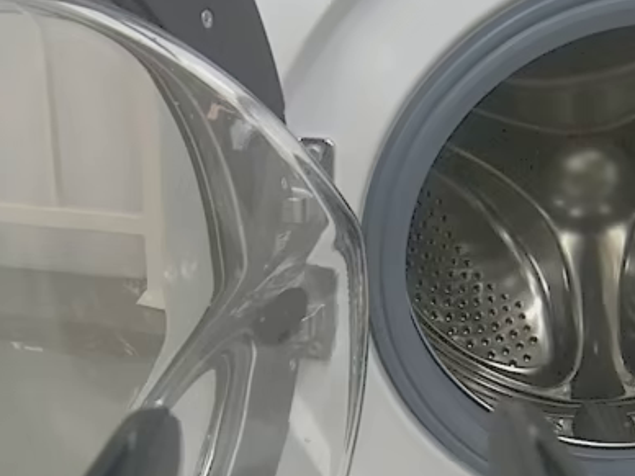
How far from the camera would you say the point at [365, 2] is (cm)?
46.4 cm
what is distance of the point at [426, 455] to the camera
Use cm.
52.7 cm
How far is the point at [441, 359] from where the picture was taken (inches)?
20.8 in
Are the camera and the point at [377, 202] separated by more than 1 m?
No
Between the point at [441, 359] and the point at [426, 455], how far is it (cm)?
6.7 cm
